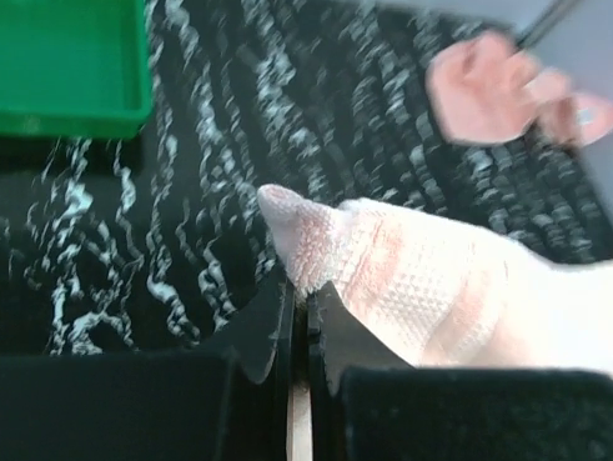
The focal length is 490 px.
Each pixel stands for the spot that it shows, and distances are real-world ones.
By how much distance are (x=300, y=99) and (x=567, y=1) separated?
665mm

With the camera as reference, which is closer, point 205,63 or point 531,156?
point 205,63

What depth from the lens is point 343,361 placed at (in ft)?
0.249

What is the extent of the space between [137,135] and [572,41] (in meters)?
0.897

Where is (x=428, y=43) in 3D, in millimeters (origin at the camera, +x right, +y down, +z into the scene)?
(226, -346, 883)

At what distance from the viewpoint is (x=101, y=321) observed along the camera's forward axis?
486 mm

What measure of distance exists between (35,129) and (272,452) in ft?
1.867

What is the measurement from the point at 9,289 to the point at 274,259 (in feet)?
0.898

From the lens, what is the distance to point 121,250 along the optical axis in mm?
524

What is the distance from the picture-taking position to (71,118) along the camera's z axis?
51.1 cm

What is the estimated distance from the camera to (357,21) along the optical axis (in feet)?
2.747

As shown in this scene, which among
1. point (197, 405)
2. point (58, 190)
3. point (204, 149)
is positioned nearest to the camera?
point (197, 405)

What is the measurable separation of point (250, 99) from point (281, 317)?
0.617 m

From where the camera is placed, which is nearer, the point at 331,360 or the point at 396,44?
the point at 331,360

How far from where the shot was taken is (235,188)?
1.990 ft

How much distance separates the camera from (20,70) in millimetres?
570

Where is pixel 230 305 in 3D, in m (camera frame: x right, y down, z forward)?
(-0.084, 0.082, 0.539)

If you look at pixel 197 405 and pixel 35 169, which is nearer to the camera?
pixel 197 405

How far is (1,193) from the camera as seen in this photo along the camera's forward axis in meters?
0.505

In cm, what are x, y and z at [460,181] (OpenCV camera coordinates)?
(23.8, -7.6, 75.0)

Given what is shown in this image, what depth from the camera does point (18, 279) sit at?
0.476m

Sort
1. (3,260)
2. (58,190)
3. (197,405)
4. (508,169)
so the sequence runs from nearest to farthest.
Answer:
(197,405), (3,260), (58,190), (508,169)

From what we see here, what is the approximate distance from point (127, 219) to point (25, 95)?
0.636ft
